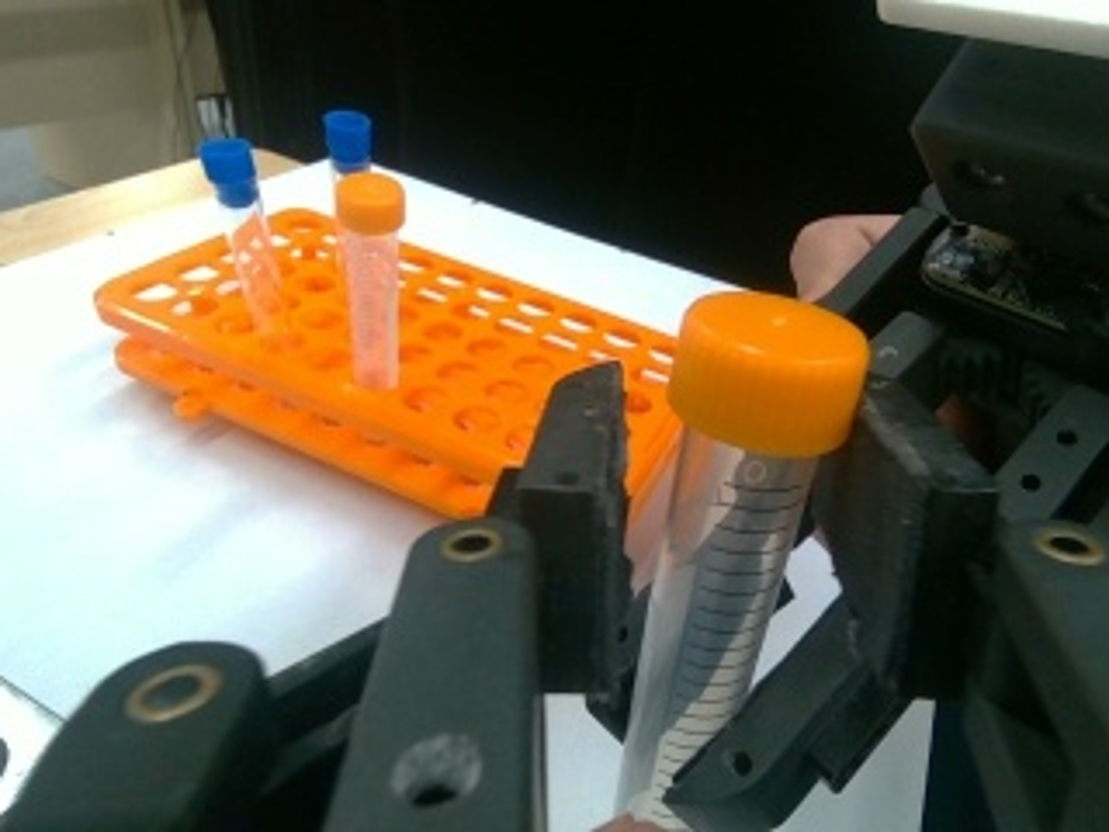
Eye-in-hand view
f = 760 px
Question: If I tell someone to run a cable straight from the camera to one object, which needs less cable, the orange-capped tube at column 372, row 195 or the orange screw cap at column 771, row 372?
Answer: The orange screw cap

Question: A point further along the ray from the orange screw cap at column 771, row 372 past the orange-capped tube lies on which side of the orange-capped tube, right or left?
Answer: Left

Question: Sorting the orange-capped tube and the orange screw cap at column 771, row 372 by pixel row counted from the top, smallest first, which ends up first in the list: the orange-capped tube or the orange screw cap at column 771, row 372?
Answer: The orange-capped tube

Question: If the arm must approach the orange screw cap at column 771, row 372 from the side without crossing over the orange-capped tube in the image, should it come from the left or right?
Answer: Right

